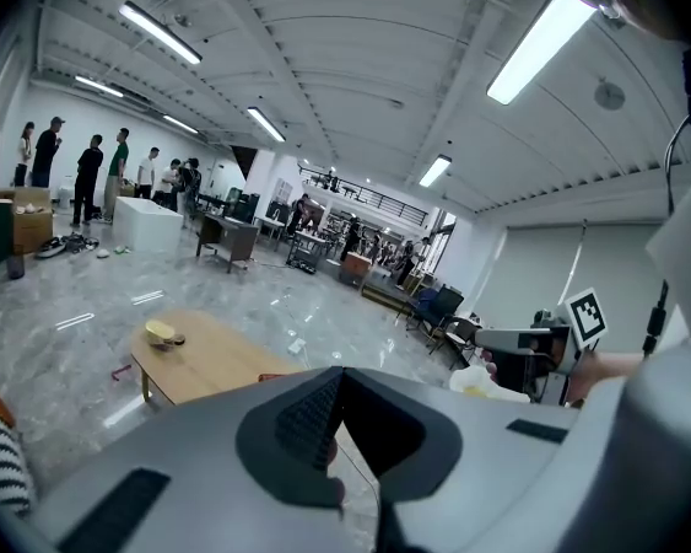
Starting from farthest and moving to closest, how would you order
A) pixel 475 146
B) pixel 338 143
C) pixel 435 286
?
pixel 435 286
pixel 338 143
pixel 475 146

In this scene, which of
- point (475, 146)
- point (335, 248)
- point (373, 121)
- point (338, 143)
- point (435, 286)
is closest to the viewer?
point (475, 146)

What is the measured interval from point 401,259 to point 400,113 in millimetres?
3688

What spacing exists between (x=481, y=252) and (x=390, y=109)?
3136 millimetres

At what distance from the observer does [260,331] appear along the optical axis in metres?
1.628

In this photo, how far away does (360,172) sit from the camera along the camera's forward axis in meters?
4.087

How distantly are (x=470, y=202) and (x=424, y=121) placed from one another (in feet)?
7.828

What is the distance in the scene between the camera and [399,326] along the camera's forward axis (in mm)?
3124

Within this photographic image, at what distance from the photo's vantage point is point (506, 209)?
273.9 cm

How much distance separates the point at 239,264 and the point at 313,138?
3022mm

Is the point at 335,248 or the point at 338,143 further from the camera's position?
the point at 335,248

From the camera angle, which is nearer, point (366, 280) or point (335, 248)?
point (366, 280)

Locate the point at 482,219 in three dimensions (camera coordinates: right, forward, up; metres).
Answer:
(3.103, 3.560, 1.297)

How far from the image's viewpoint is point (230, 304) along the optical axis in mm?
1791

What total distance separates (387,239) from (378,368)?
3.975 m

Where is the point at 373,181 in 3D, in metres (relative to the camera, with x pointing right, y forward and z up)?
(0.673, 4.094, 2.255)

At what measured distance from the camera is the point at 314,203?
5.019 metres

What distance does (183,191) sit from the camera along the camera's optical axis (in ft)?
10.266

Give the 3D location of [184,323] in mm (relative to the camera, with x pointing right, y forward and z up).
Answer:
(-801, 731, -234)

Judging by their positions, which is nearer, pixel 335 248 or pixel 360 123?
pixel 360 123

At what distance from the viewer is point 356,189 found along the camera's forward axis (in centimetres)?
490.4

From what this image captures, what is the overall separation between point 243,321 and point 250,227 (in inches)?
59.70

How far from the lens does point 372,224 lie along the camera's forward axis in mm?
5076
